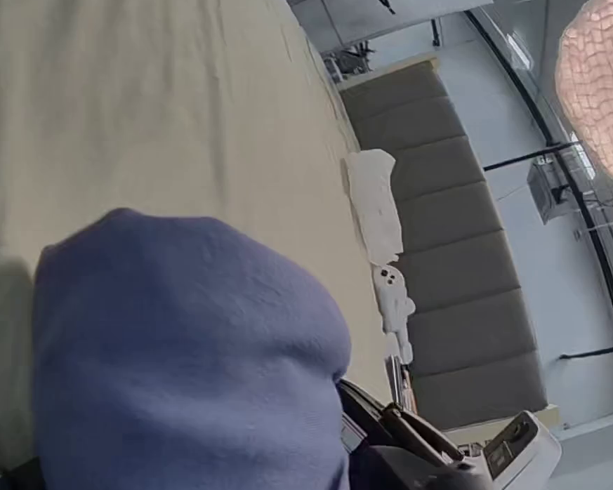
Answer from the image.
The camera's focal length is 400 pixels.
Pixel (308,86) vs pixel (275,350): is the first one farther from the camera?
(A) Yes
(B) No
A
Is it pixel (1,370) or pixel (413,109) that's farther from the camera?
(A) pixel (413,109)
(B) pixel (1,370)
A
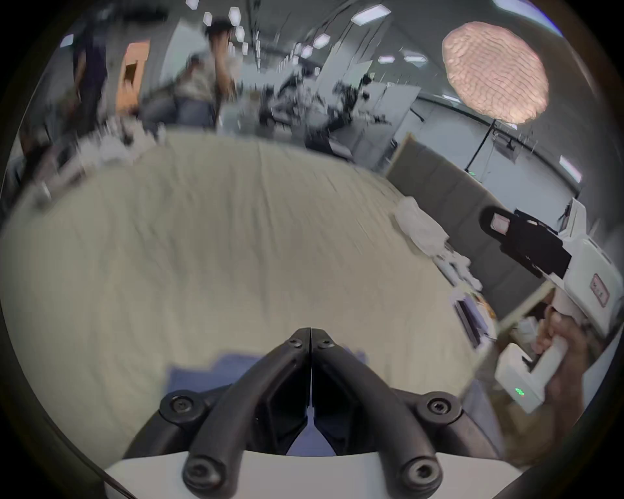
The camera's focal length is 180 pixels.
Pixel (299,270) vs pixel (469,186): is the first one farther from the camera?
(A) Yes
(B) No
B
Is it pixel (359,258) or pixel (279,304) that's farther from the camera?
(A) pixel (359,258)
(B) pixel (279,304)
A
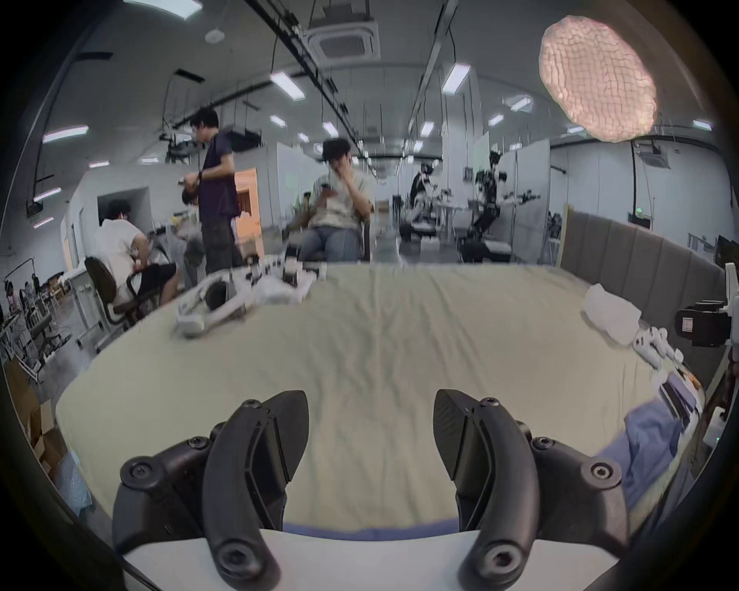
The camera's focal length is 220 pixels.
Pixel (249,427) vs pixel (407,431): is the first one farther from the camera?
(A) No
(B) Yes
A
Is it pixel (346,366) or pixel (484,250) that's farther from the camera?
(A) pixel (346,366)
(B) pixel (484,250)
B
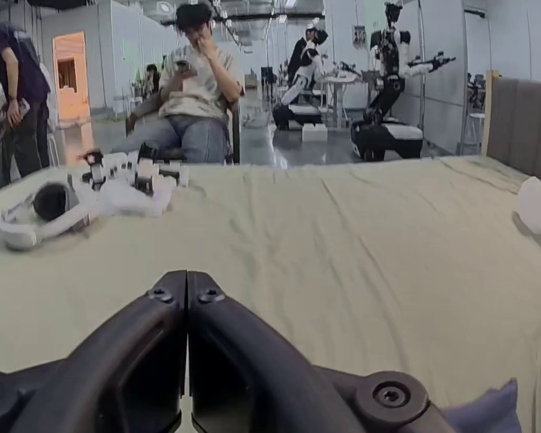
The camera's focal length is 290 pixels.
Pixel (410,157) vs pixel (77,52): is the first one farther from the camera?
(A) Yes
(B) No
B
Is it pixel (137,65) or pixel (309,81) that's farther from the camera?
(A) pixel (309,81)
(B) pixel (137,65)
B
